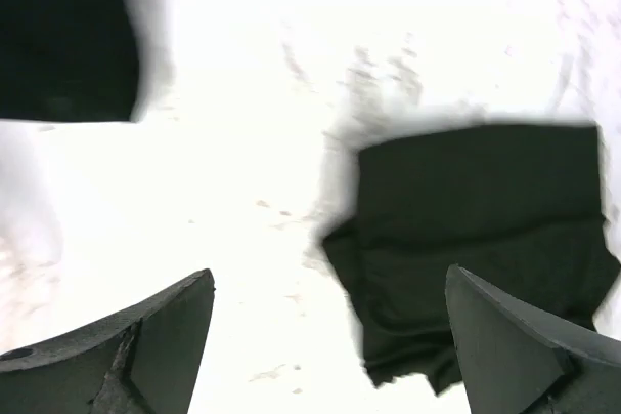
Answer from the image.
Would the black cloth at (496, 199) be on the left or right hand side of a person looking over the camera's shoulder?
Right
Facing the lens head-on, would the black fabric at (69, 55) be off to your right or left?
Right
